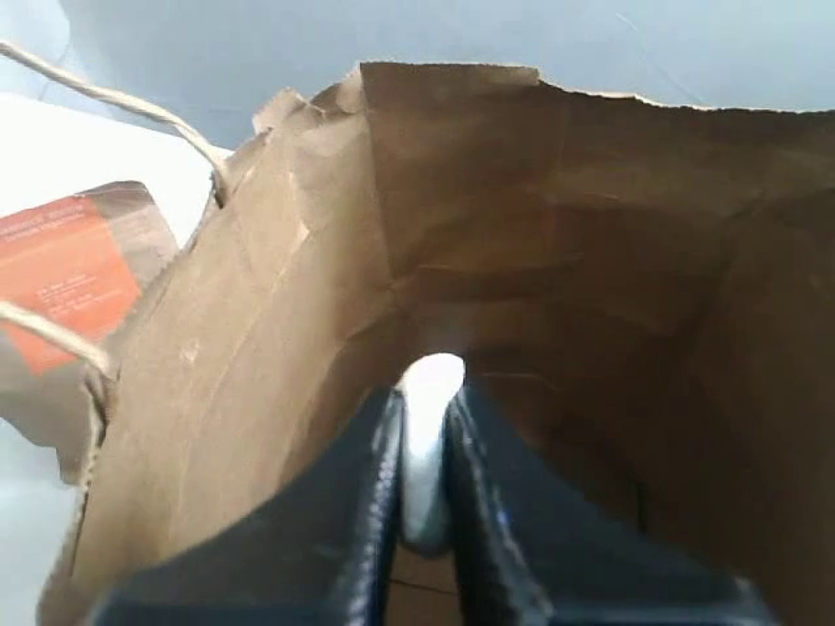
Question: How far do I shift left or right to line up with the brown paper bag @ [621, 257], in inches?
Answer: 3.1 in right to line up with the brown paper bag @ [621, 257].

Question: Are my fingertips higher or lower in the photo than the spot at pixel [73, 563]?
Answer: In the photo, the fingertips appear higher than the spot at pixel [73, 563].

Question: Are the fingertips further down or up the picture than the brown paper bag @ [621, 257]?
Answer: In the picture, the fingertips appear further down.

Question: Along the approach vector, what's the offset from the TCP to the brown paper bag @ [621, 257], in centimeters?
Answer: Around 13.5 cm forward.

